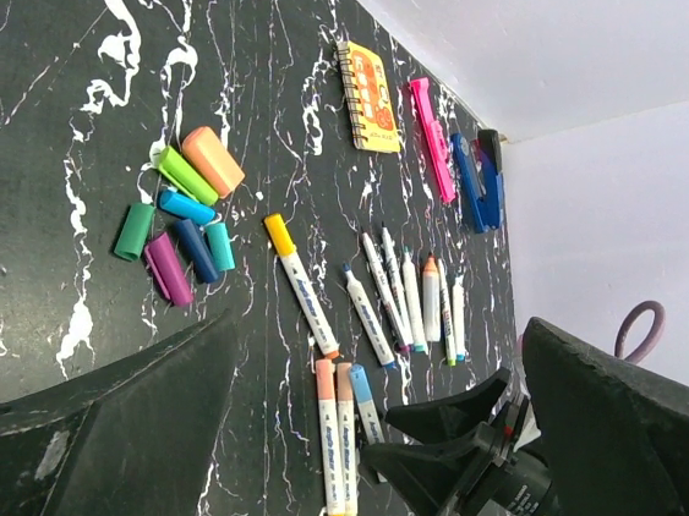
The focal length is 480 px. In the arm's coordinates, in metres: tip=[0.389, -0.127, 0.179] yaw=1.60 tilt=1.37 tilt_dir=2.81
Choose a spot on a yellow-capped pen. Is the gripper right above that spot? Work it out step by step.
Yellow-capped pen: at (299, 294)
Spot straight below the gripper: (86, 354)
Gap right in the picture ≈ 0.144 m
Gap up in the picture ≈ 0.058 m
Picture right, in the arm's axes = (cos(yaw), sin(yaw)) = (cos(1.60), sin(1.60)) = (-0.029, 1.000)
Picture up, in the arm's axes = (-sin(yaw), cos(yaw)) = (-1.000, -0.029)
Move = gap right × picture right + gap up × picture up = 0.144 × (-0.029, 1.000) + 0.058 × (-1.000, -0.029) = (-0.062, 0.142) m
New position = tip + move = (0.389, -0.127) + (-0.062, 0.142) = (0.327, 0.015) m
Length of the move = √((-0.062)² + 0.142²) = 0.155 m
Lined up (within 0.02 m)? 0.155 ≥ 0.02, so no
